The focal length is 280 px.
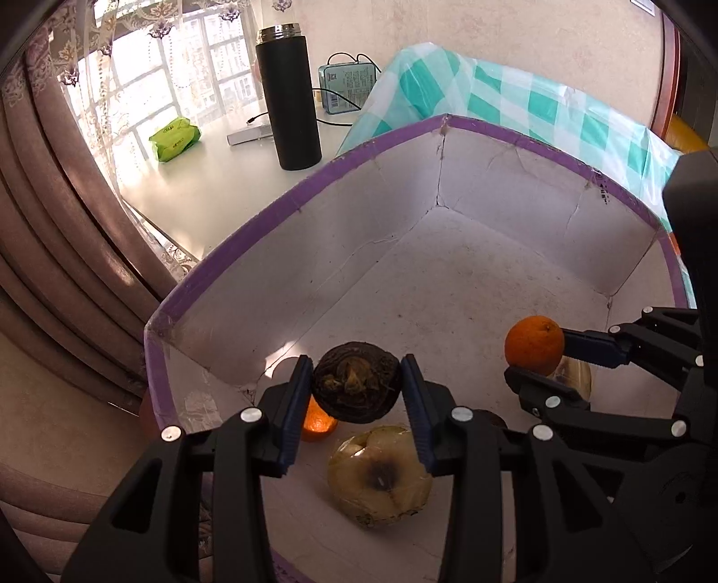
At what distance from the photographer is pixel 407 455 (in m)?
0.14

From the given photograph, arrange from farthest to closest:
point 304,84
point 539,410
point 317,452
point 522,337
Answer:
point 304,84 → point 317,452 → point 522,337 → point 539,410

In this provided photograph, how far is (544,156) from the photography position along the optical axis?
0.19 metres

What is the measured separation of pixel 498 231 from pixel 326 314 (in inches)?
8.21

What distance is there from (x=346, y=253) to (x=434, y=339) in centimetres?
10.1

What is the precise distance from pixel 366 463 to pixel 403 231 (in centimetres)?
22.2

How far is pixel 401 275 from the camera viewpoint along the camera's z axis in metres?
0.26

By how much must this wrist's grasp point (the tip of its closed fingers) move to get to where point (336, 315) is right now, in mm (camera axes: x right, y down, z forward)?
(-18, -17, 106)

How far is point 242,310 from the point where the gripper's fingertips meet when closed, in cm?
8.2

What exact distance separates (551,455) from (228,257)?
0.16m

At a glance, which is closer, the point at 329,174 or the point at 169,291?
the point at 329,174

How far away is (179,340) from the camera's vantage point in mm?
124

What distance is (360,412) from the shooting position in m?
0.10

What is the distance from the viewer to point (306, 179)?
0.16m

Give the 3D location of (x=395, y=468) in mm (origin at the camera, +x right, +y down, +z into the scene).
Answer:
(21, 99, 135)

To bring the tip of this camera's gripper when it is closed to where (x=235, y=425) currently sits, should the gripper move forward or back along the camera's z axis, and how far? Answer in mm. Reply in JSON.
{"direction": "back", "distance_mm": 62}

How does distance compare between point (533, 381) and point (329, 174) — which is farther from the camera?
point (329, 174)

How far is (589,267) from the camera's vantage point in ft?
0.71

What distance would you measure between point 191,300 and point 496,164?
282mm

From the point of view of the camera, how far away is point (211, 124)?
2.152 feet

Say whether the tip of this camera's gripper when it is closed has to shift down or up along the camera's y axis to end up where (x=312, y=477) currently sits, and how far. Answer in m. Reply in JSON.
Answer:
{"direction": "down", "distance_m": 0.086}

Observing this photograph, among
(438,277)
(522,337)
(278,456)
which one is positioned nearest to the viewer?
(278,456)

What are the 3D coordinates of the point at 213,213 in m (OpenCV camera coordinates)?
(-0.192, -0.109, 0.321)

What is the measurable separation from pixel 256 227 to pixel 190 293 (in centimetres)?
5.1

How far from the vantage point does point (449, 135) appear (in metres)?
0.23

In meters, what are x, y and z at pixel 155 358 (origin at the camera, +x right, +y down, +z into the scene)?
(-0.092, 0.029, 0.099)

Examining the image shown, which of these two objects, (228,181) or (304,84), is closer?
(304,84)
